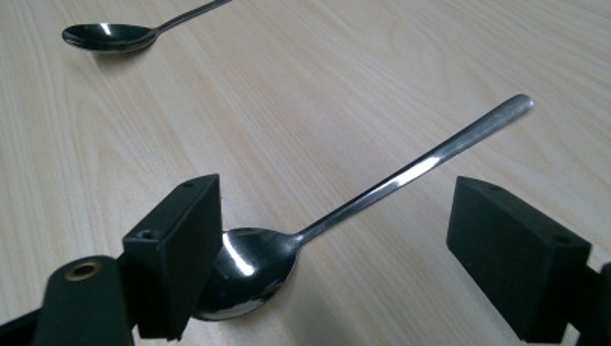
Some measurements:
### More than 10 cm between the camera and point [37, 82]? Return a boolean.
True

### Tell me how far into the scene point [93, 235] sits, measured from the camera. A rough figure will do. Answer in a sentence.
From the look of it, point [93, 235] is 15 cm from the camera.

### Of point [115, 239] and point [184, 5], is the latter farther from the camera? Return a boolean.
True

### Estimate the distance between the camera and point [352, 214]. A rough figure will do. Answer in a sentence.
The estimated depth of point [352, 214] from the camera is 15 cm.

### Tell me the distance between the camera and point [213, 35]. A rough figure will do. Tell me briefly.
The camera is separated from point [213, 35] by 21 cm.

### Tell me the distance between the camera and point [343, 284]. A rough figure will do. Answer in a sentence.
From the look of it, point [343, 284] is 13 cm from the camera.

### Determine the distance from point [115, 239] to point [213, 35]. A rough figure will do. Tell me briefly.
Point [115, 239] and point [213, 35] sit about 14 cm from each other.

